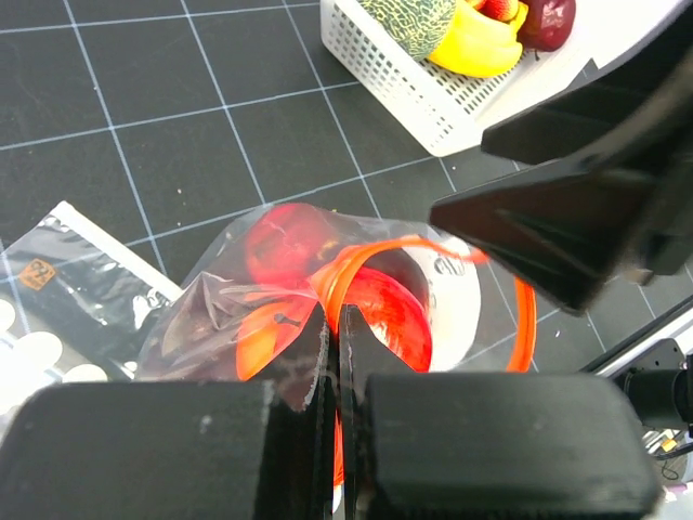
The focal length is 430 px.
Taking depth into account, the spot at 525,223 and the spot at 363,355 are 0.11m apart.
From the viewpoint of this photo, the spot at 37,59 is 0.37m away.
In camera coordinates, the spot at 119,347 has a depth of 0.33m.
